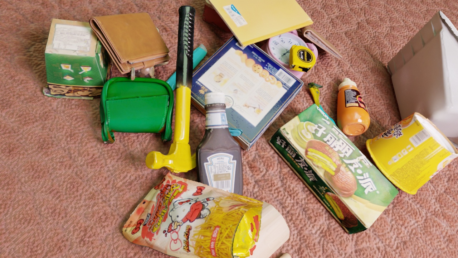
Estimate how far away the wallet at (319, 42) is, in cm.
79.3
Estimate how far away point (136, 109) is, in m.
0.567
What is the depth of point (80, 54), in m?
0.543
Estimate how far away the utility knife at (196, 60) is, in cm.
70.3
